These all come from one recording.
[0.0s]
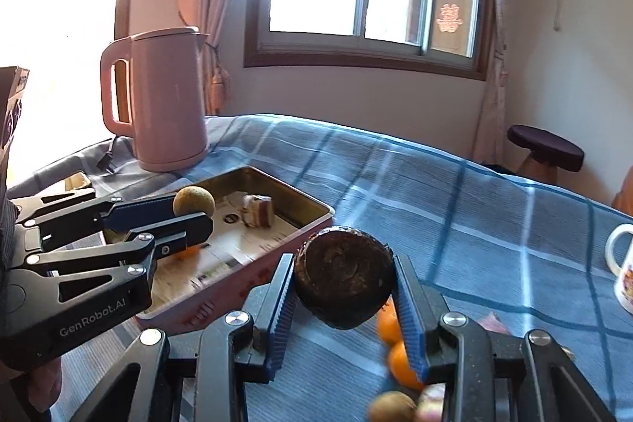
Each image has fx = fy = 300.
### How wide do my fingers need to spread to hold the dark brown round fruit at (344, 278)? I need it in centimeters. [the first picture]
3.7 cm

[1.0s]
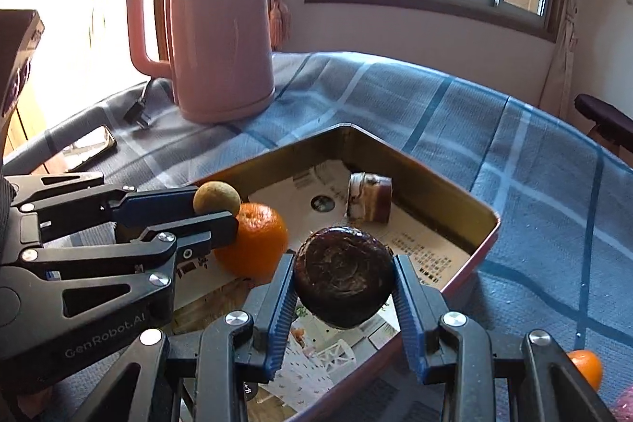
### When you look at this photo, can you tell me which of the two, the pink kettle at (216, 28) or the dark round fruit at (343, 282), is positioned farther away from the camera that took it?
The pink kettle

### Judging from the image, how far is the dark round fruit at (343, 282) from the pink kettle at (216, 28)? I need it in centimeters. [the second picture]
31.3 cm

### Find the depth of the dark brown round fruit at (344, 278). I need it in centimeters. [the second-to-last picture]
10.2 cm

